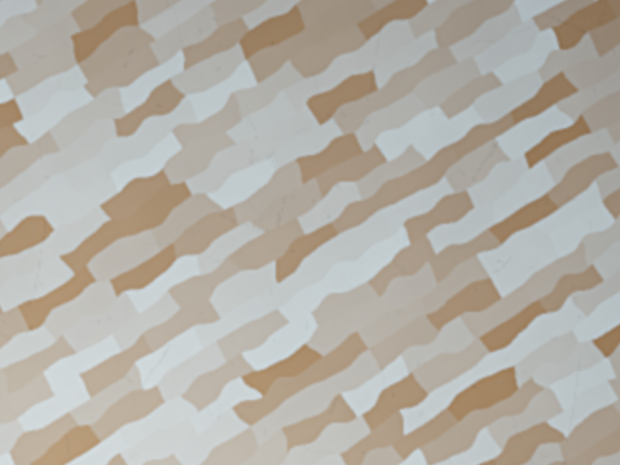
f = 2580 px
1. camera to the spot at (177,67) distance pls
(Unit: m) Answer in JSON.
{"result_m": 1.68}
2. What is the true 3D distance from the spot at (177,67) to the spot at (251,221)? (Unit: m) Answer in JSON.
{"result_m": 0.11}
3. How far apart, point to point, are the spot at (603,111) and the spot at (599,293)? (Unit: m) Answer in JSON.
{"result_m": 0.12}
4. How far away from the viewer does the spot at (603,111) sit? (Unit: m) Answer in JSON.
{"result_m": 1.76}
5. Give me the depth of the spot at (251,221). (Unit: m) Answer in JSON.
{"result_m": 1.69}
